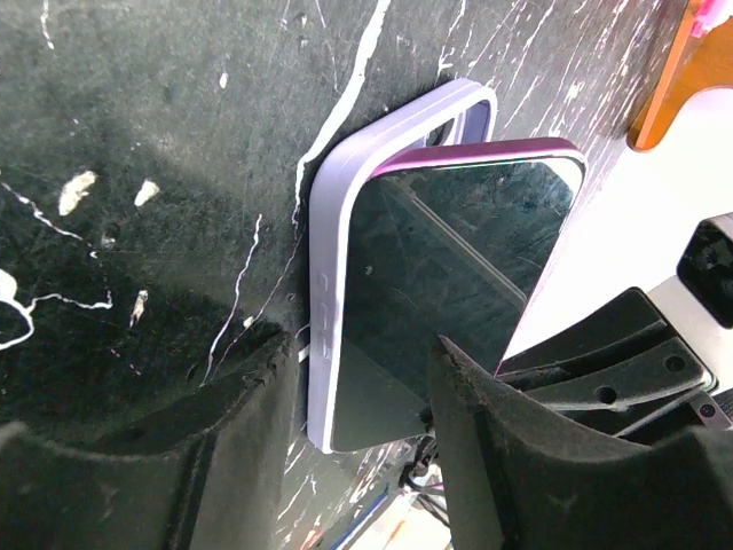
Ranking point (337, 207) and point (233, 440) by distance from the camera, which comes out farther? point (337, 207)
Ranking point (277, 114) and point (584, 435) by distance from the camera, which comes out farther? point (277, 114)
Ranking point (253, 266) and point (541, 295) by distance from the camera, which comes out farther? point (541, 295)
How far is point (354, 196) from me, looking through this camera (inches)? about 4.6 inches
